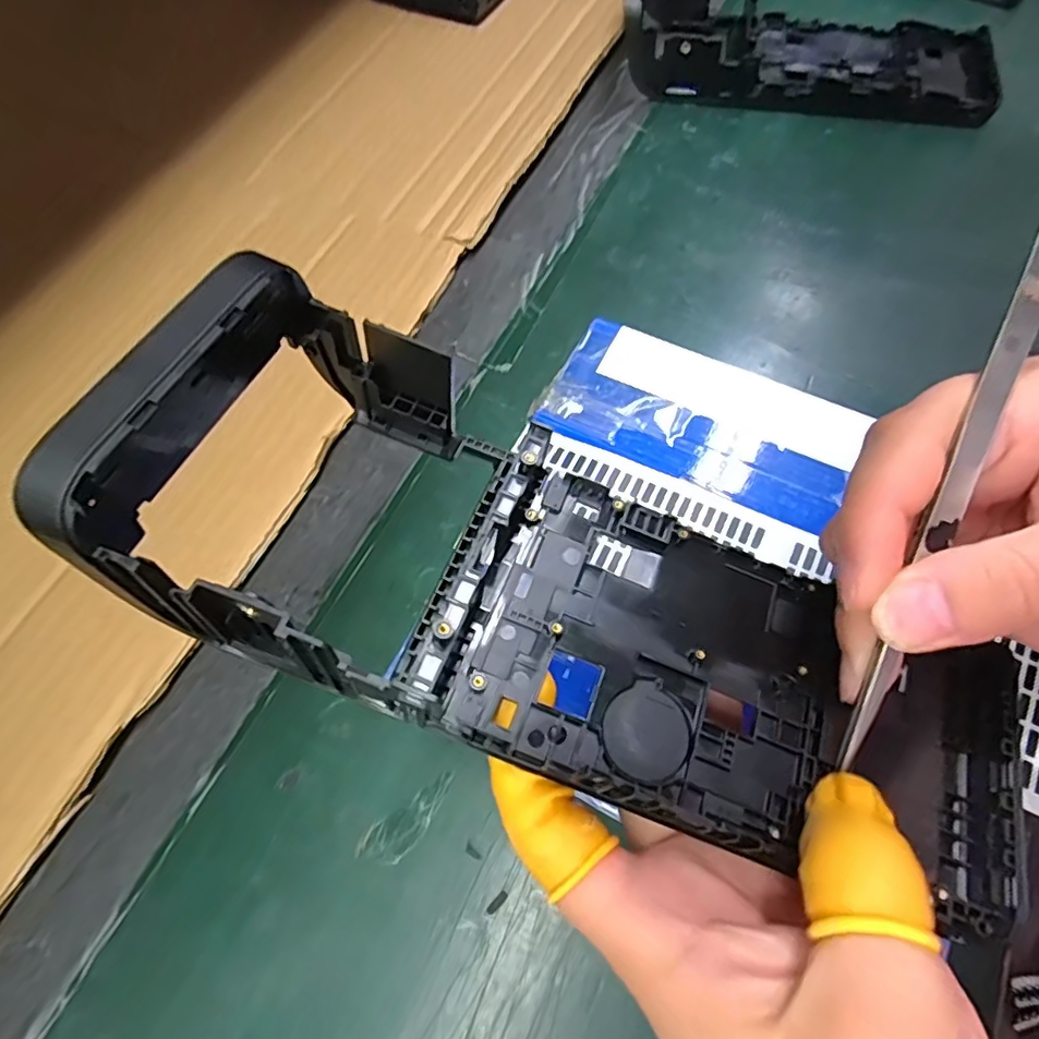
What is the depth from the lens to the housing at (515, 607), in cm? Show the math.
Opposite edges: (82, 397), (1024, 906)
Physical span across the view ≈ 26.2 cm
Span in the image = sqrt((1024 - 82)^2 + (906 - 397)^2) = 1071 px
Focal length ≈ 620 px
Depth = focal length * physical span / span in the image = 620 * 26.2 / 1071 = 15.2 cm
